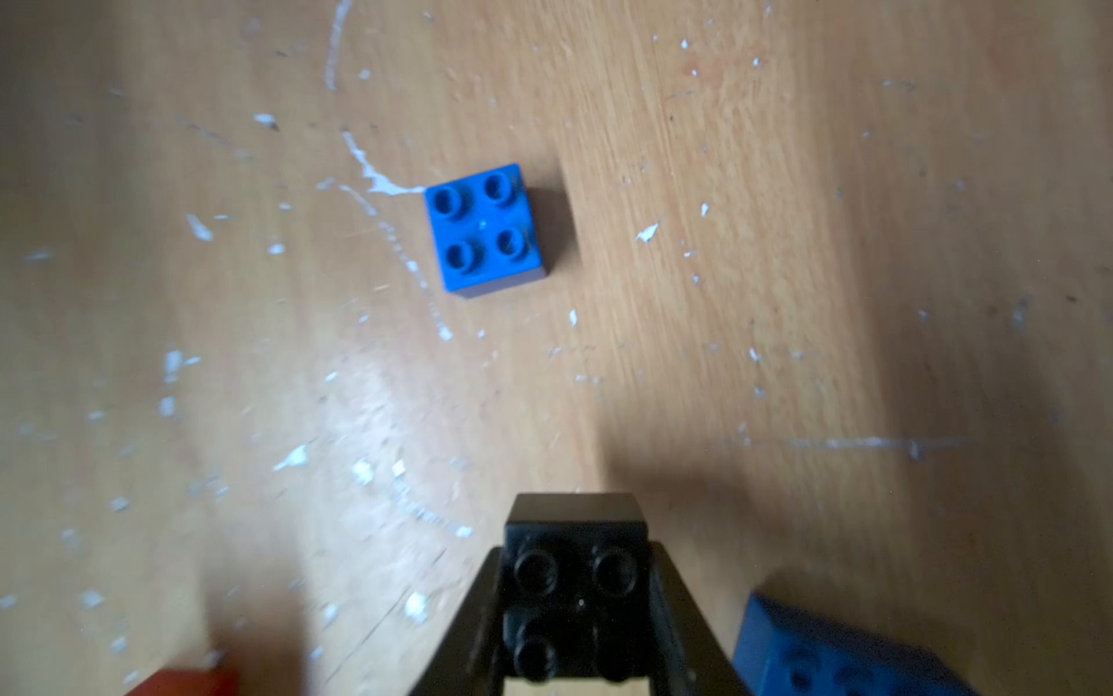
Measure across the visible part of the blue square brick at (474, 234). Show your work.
Real size: about 3.0 cm
Edge pixels: (435, 244), (533, 220)
Size in the image = sqrt((533 - 435)^2 + (244 - 220)^2) = 101 px
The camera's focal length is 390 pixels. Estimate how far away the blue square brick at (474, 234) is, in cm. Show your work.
Depth = focal length * real size / size in the image = 390 * 3.0 / 101 = 11.6 cm
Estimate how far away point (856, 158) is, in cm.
13.0
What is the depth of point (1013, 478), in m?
0.13
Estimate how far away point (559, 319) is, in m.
0.14
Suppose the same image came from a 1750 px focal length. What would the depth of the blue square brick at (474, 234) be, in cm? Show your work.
Depth = focal length * real size / size in the image = 1750 * 3.0 / 101 = 52.0 cm
